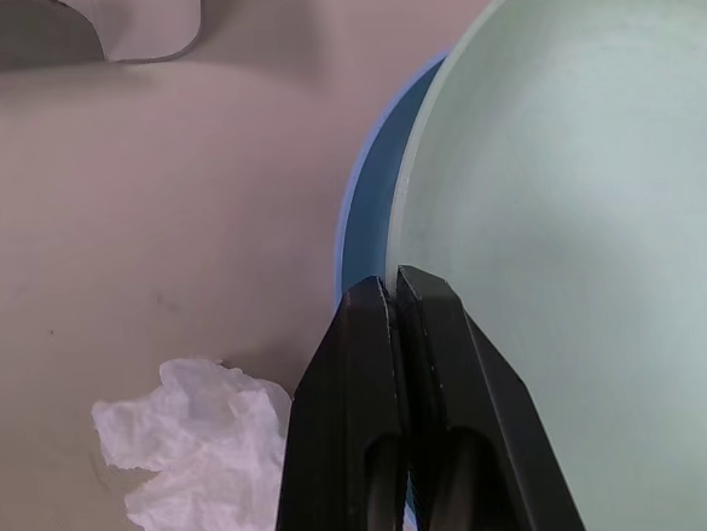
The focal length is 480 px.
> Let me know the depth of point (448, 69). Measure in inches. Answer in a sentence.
Along the camera's viewing axis, point (448, 69) is 4.0 inches out.
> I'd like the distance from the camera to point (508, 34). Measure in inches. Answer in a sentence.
Point (508, 34) sits 4.4 inches from the camera.
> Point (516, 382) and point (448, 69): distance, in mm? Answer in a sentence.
The vector from point (516, 382) to point (448, 69) has a length of 68 millimetres.
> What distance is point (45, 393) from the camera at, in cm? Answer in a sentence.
The camera sees point (45, 393) at a depth of 13.9 centimetres.
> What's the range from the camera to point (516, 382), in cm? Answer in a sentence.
Point (516, 382) appears at a camera distance of 6.8 centimetres.
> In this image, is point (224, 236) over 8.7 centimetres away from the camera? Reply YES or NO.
YES
